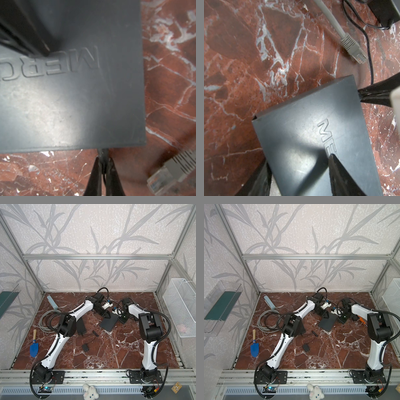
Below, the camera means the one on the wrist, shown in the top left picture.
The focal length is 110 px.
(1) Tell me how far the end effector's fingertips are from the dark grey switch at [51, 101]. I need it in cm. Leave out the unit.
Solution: 6.3
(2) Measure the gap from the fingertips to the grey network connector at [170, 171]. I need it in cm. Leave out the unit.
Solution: 5.5
